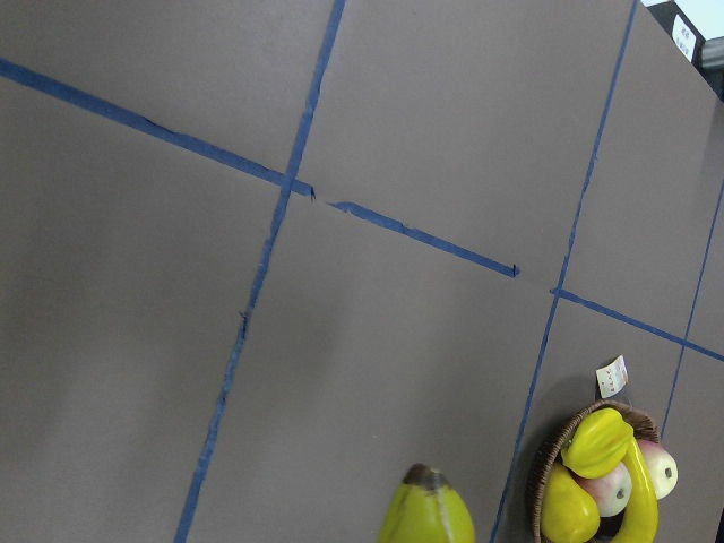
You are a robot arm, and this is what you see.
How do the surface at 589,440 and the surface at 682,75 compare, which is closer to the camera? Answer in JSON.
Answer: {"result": "surface at 589,440"}
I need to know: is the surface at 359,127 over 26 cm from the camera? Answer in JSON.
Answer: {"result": true}
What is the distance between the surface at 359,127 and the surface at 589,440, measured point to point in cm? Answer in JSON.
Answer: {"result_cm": 45.5}
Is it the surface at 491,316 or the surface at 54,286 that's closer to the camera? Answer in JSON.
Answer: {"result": "surface at 54,286"}
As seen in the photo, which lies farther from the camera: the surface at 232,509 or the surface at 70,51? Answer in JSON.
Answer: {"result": "surface at 232,509"}
